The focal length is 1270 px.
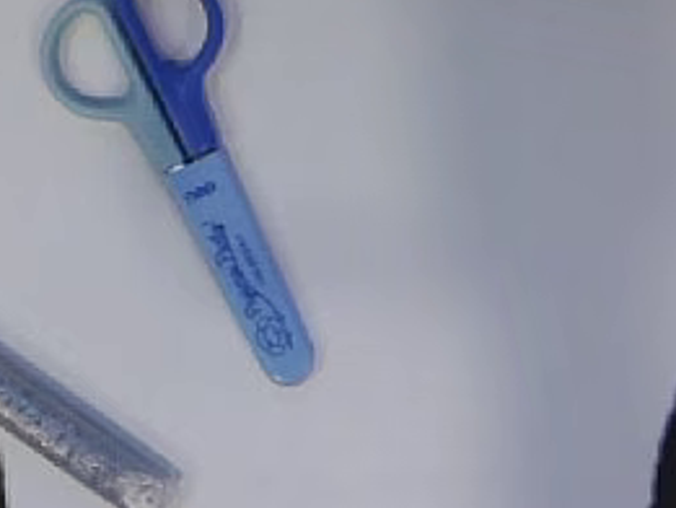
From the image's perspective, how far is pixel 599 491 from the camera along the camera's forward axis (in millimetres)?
361

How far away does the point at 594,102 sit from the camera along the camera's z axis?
0.349 meters

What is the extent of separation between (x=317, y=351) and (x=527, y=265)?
0.063 metres

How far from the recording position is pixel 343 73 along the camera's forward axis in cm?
35.1

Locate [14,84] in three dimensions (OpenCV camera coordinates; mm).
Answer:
(-91, -48, 356)

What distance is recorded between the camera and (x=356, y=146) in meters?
0.353

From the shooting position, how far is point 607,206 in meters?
0.352

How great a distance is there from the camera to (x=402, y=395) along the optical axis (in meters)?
0.361

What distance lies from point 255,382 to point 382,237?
5.5cm

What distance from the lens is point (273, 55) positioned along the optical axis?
0.352 metres

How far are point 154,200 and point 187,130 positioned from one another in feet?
0.078

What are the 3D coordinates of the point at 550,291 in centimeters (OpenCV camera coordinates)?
(5.9, 1.0, 35.5)

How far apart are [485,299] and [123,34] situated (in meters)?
0.125

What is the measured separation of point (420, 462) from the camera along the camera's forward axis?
36.3 centimetres

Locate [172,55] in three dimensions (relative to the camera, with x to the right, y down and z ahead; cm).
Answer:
(-4.7, -5.6, 35.3)

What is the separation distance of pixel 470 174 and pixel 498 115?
0.060ft

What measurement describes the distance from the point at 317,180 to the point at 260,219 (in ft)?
0.064

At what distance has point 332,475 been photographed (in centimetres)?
36.4
